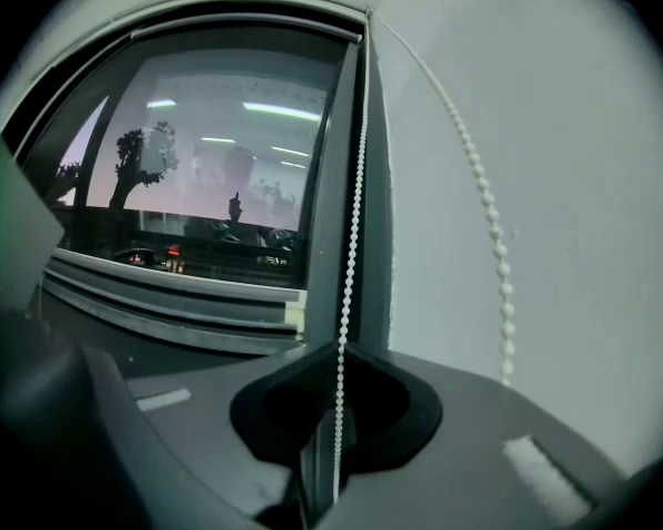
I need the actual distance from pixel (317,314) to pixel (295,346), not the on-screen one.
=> Straight line: 3.5 cm.
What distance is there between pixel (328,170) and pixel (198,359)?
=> It's about 23.1 cm.
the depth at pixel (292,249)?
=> It's 16.7 cm away.
